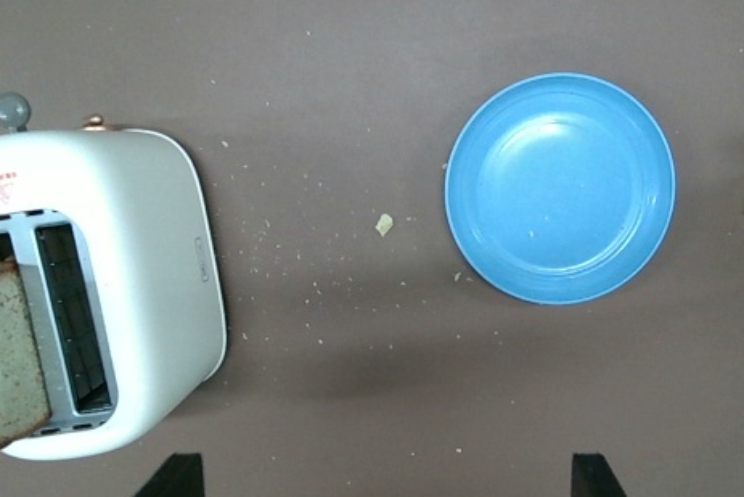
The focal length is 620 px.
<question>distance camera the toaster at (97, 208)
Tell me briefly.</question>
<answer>I'd estimate 398 mm.</answer>
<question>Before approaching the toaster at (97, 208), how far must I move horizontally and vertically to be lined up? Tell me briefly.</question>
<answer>204 mm left and 56 mm up, then it's aligned.</answer>
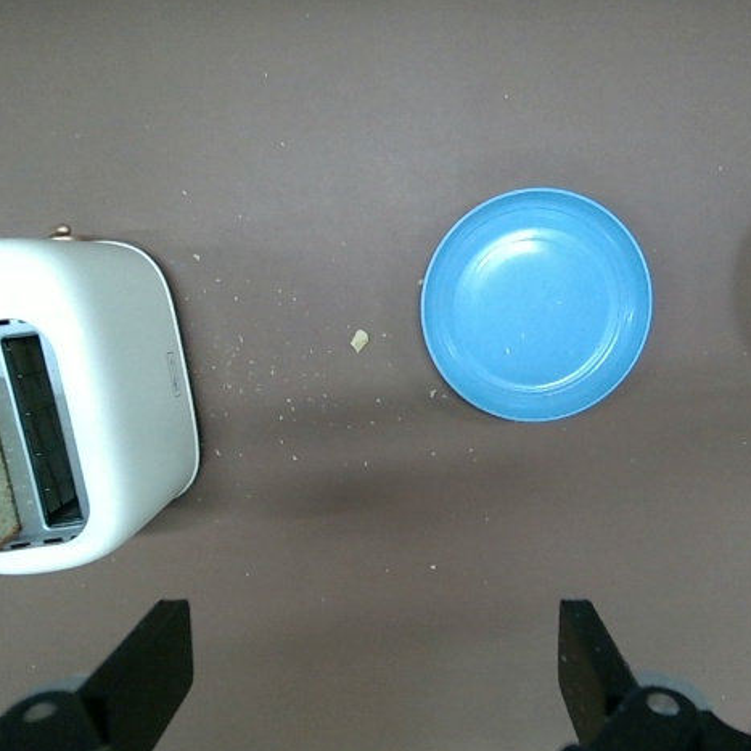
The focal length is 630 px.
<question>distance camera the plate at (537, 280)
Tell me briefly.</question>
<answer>I'd estimate 540 mm.</answer>
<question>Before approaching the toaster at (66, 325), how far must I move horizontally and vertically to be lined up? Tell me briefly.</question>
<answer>210 mm left and 74 mm up, then it's aligned.</answer>
